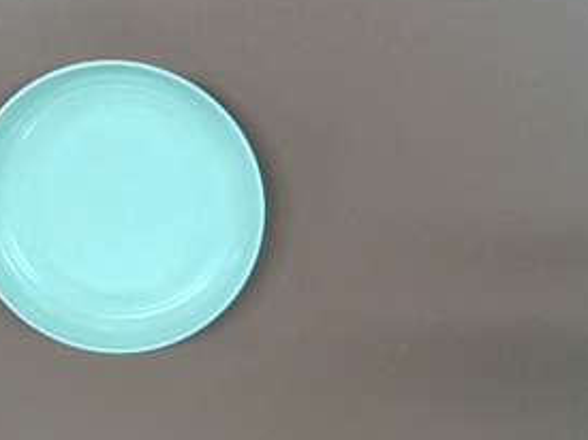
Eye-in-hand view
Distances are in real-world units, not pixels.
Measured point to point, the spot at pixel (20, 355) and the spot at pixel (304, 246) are 218 mm apart.
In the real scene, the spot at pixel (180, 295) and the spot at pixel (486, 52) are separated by 262 mm, point to point.
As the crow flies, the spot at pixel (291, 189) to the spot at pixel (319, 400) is 156 mm.
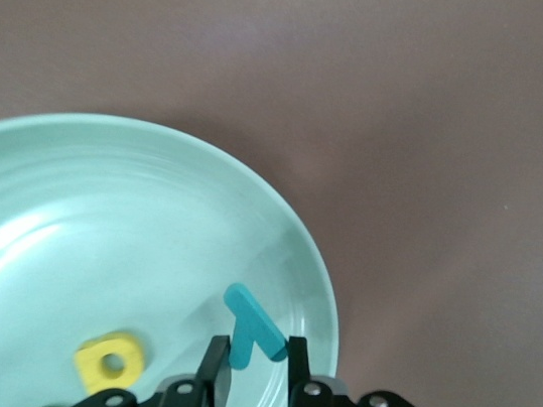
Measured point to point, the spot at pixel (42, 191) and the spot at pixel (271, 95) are 103 mm apart.
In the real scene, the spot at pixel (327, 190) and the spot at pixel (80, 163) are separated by 109 mm, point to point.
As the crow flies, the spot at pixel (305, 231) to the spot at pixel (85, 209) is 91 mm.
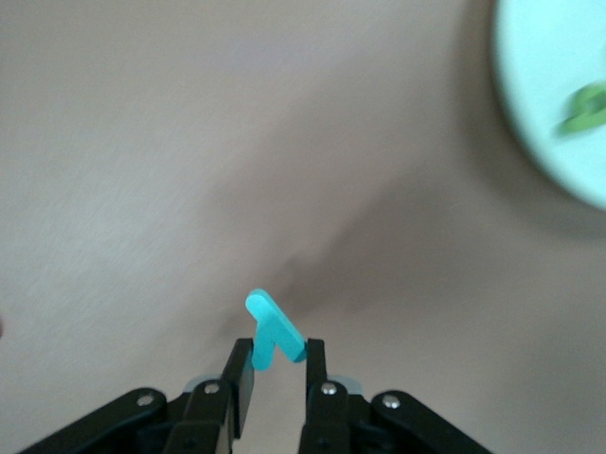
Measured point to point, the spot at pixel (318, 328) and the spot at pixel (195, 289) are 73 mm apart.
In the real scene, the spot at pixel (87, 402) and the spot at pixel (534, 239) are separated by 277 mm, point to point.
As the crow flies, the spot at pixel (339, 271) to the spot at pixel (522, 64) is 153 mm.
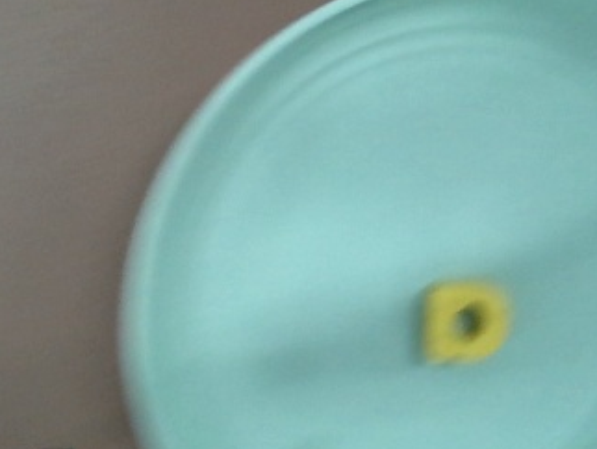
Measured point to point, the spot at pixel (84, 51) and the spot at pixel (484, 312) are 142 mm apart.
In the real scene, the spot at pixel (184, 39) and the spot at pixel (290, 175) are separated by 49 mm, point to point.
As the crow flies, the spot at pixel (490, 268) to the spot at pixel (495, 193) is 23 mm.
